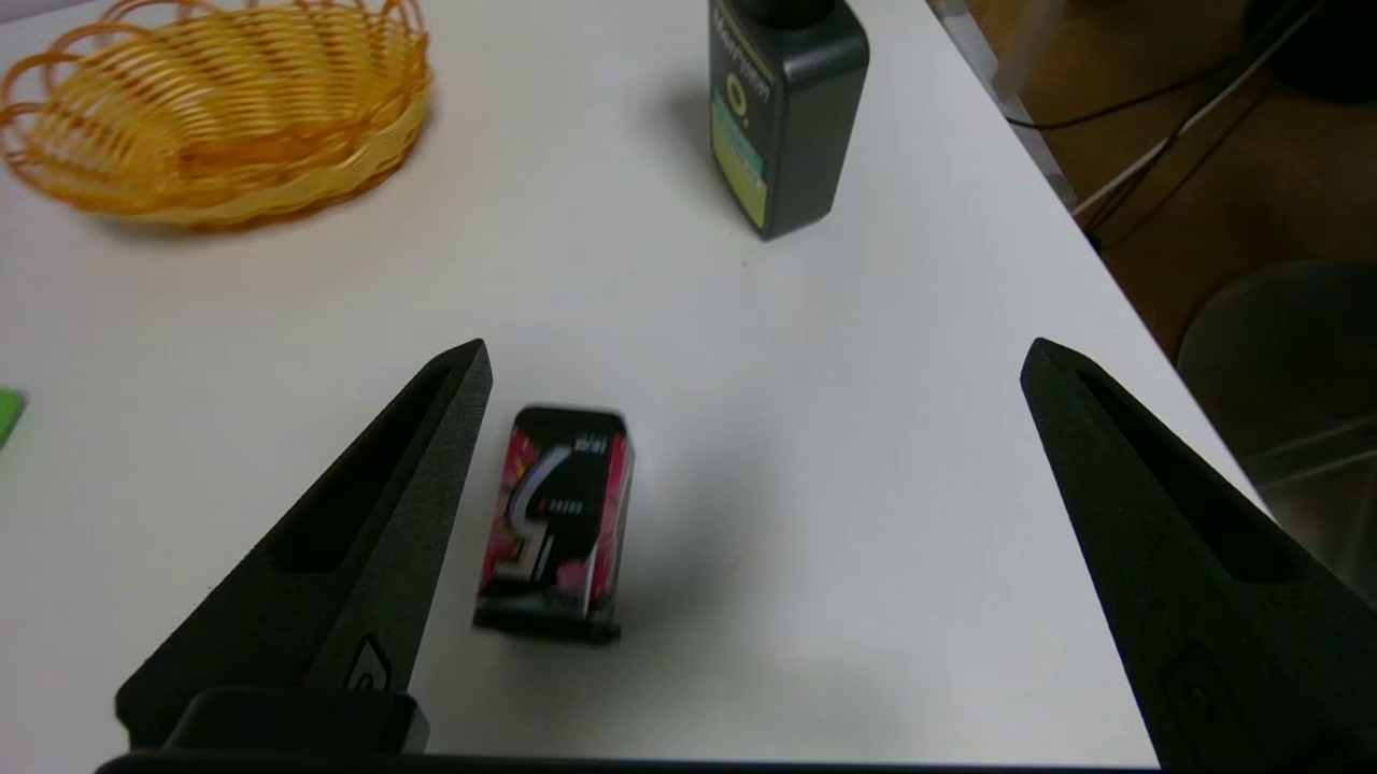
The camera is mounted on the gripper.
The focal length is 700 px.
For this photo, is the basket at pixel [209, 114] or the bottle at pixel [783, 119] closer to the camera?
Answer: The bottle.
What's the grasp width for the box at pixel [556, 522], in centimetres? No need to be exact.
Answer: 4 cm.
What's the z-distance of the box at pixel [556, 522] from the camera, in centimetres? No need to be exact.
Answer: 22 cm.
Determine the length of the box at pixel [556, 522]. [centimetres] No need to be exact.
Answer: 7 cm.
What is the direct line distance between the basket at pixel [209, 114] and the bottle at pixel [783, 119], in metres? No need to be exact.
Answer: 0.28 m.
